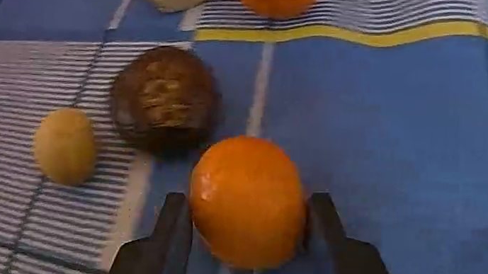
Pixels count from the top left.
Operator: Quick check: width of the round orange fruit? No need to be exact.
Robot: Somewhere near 32 mm.
